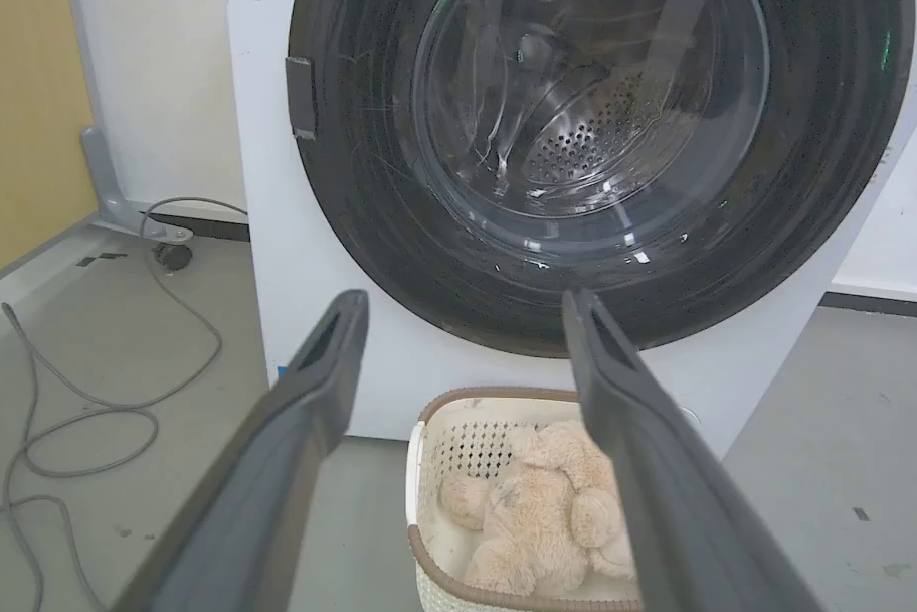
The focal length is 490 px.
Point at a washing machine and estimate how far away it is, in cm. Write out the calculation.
Pixel: (597, 108)
Opposite edges: (246, 189), (881, 189)
Span in pixels = 881 - 246 = 635 px
Physical span ≈ 61.3 cm
Distance from the camera = focal length × physical span / span in pixels = 490 × 61.3 / 635 = 47.3 cm
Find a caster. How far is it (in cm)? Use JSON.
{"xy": [173, 256], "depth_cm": 98.9}
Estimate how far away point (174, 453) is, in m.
0.65
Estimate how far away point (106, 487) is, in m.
0.59
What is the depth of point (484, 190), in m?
0.52
